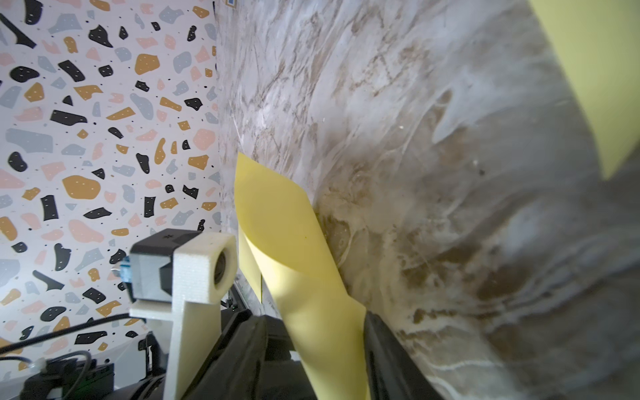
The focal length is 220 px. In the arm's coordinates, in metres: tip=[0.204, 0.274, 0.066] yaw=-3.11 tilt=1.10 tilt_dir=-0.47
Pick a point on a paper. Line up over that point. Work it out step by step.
Paper: at (567, 18)
Where the gripper would land: (343, 317)
Gap right in the picture ≈ 0.059 m
Gap up in the picture ≈ 0.102 m
Picture right, in the arm's axes = (cos(yaw), sin(yaw)) = (cos(-3.11), sin(-3.11)) = (-1.000, -0.032)
Picture up, in the arm's axes = (-sin(yaw), cos(yaw)) = (0.032, -1.000)
Move = gap right × picture right + gap up × picture up = 0.059 × (-1.000, -0.032) + 0.102 × (0.032, -1.000) = (-0.056, -0.104) m
New position = tip + move = (0.204, 0.274) + (-0.056, -0.104) = (0.148, 0.170) m
Length of the move = √((-0.056)² + (-0.104)²) = 0.118 m
Lined up to begin with (within 0.02 m)? 0.118 ≥ 0.02, so no
